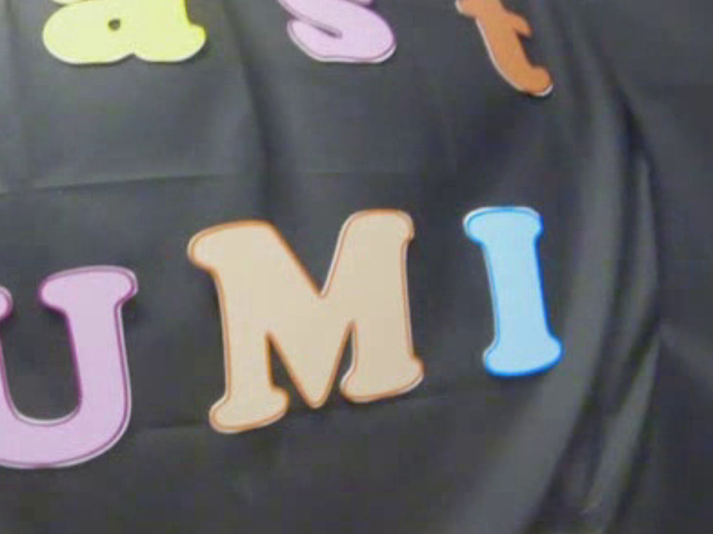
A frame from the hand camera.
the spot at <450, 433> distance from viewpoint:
94.1 cm
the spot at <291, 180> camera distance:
88.6 cm
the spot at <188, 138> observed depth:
83.8 cm
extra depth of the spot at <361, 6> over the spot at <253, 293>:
17.1 cm
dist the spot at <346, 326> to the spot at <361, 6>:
65.4 cm
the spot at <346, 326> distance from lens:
88.4 cm
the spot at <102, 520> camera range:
70.6 cm
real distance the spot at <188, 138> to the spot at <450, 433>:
64.6 cm
